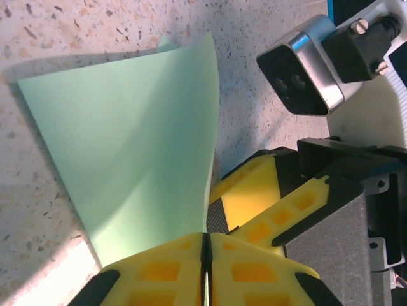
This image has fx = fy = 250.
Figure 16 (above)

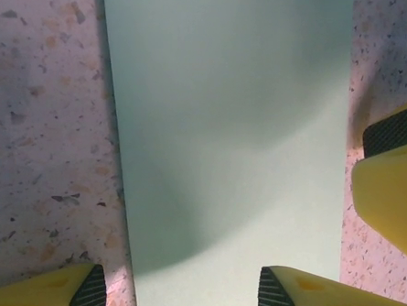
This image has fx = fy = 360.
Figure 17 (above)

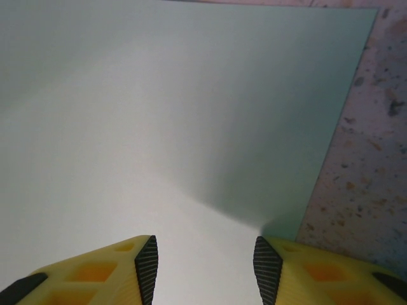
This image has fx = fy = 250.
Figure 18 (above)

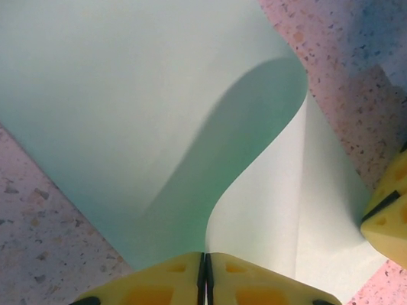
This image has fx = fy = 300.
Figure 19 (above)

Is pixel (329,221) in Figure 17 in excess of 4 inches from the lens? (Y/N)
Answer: Y.
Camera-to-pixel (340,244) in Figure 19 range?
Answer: 5.1 inches from the camera.
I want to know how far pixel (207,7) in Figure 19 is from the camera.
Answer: Depth: 4.2 inches.
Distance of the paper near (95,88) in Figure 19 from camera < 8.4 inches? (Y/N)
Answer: Y.
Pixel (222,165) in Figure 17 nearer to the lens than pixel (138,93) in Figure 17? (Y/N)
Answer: N.
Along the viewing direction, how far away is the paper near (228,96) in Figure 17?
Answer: It's roughly 4.2 inches from the lens.
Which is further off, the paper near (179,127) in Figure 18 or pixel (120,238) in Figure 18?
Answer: That would be pixel (120,238) in Figure 18.
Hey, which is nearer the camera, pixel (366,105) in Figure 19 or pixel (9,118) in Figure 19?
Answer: Pixel (9,118) in Figure 19 is closest.
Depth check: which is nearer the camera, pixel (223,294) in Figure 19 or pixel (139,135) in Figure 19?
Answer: Closer: pixel (223,294) in Figure 19
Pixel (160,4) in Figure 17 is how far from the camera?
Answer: Estimated at 3.6 inches.
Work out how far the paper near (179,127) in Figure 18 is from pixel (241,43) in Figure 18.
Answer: 1.6 inches
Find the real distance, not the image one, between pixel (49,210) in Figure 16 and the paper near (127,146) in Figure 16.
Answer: That's roughly 1.6 inches.
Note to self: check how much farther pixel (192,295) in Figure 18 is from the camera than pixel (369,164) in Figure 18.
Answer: Pixel (192,295) in Figure 18 sits 2.6 inches further back.
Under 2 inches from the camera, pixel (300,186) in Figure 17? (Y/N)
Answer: N.
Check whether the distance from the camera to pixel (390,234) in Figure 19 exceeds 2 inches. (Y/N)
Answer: Y.
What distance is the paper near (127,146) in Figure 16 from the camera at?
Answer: The paper near (127,146) in Figure 16 sits about 4.4 inches away.
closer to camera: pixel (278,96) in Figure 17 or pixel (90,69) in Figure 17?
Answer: Going with pixel (90,69) in Figure 17.
